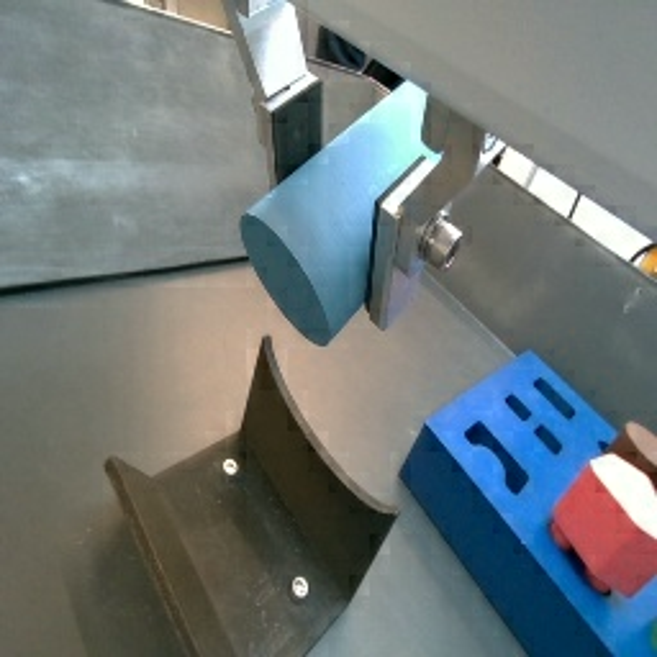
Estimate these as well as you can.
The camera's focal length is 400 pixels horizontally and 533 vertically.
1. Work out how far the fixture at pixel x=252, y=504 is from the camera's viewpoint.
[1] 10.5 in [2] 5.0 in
1
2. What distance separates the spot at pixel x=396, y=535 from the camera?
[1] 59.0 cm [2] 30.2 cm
2
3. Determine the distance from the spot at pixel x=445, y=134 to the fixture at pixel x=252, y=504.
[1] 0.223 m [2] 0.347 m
1
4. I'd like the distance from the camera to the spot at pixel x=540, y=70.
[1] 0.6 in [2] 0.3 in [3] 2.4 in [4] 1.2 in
3
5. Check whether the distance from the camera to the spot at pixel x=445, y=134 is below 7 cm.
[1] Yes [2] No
2
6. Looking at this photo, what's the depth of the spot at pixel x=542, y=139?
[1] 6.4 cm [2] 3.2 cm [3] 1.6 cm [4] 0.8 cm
1
